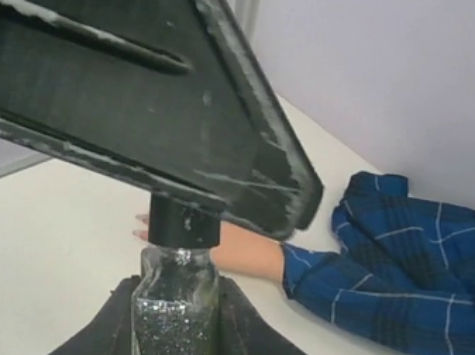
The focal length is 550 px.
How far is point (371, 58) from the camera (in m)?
0.791
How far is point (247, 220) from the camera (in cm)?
10.6
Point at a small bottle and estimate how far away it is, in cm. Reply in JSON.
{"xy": [176, 295], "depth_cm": 10.9}
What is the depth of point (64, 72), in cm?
10.5
